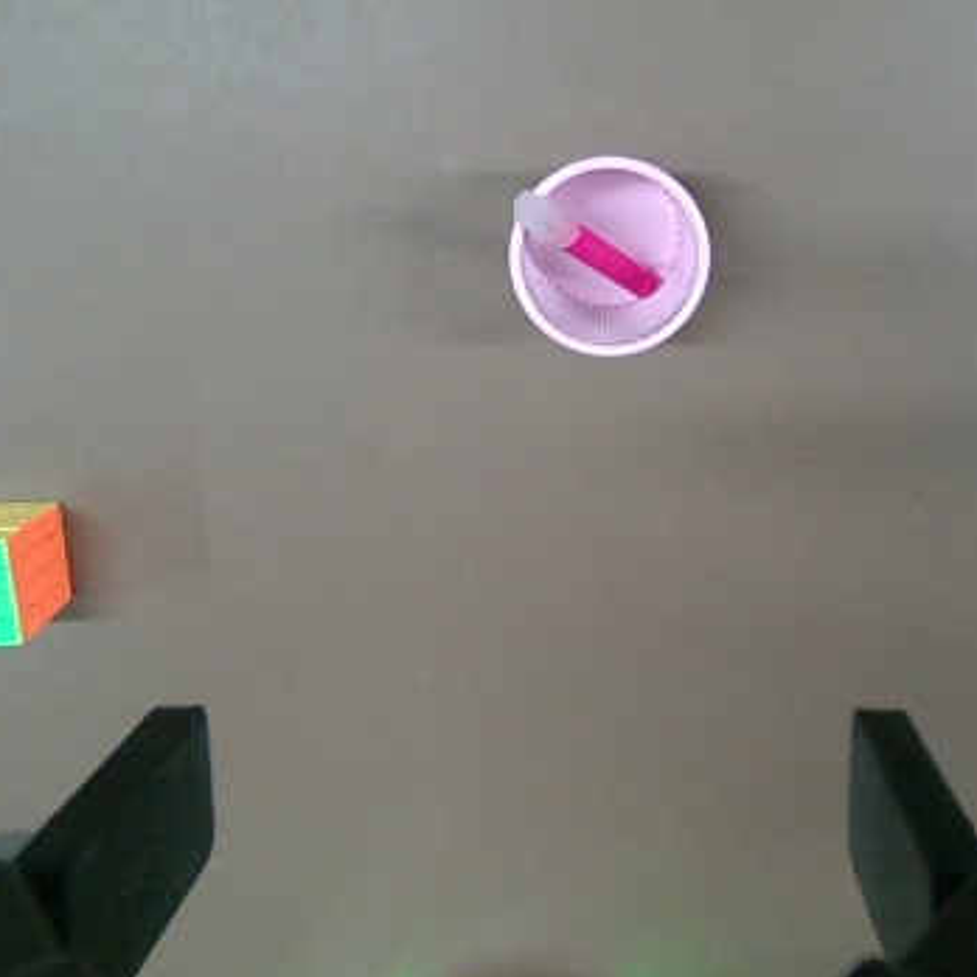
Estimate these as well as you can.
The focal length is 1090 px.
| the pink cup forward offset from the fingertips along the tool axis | 42 cm |
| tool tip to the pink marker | 34 cm |
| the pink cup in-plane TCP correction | right: 2 cm and up: 11 cm |
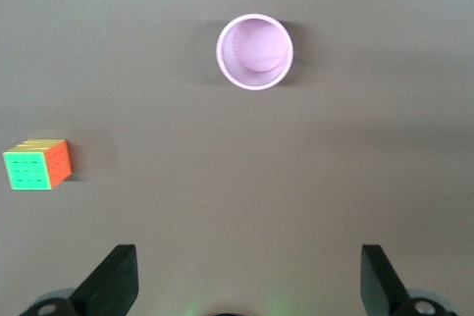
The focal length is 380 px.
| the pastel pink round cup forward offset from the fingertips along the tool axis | 39 cm |
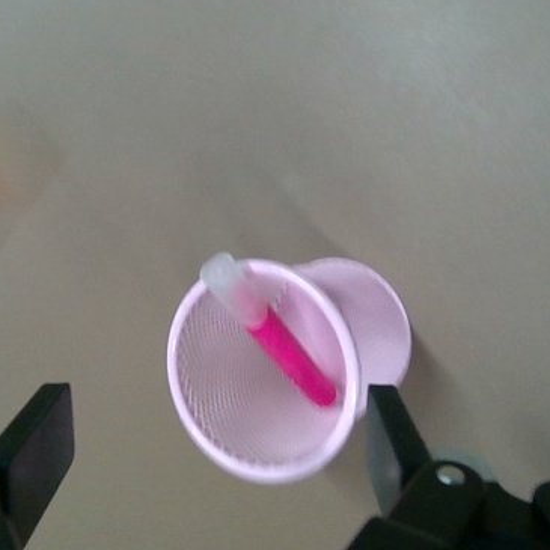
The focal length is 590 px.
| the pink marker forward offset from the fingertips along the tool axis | 8 cm |
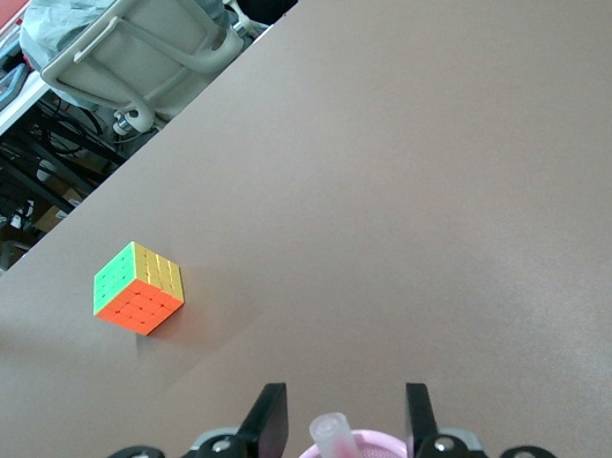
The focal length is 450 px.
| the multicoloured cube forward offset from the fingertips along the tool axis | 27 cm |
